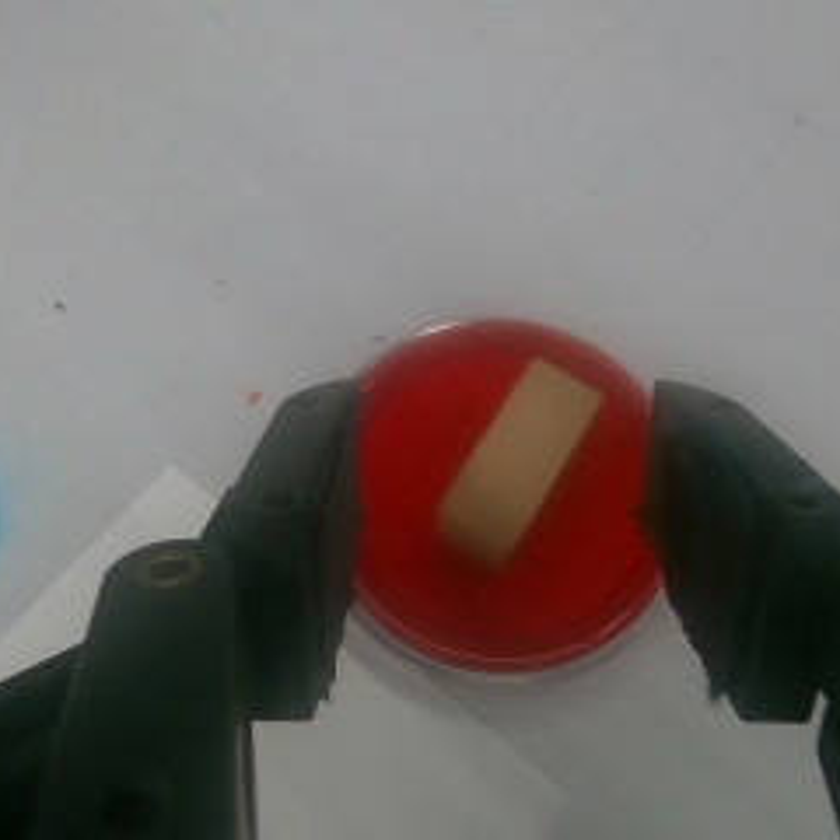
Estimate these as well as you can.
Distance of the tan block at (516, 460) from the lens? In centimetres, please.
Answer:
about 13.6 centimetres
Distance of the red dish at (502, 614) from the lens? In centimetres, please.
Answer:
about 14.9 centimetres
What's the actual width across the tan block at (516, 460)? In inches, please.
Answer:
about 0.6 inches
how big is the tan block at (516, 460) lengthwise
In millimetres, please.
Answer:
about 38 millimetres
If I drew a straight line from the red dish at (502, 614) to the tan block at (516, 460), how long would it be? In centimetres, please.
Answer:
about 3.3 centimetres
